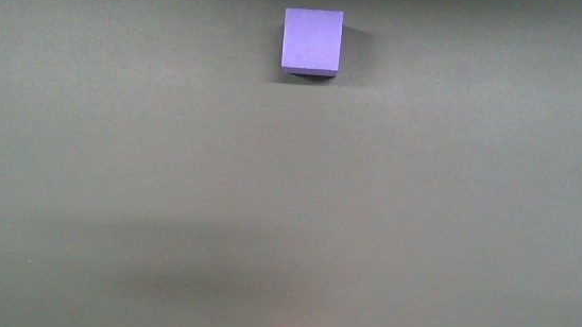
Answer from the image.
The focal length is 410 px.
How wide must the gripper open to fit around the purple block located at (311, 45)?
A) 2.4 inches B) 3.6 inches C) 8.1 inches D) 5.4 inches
A

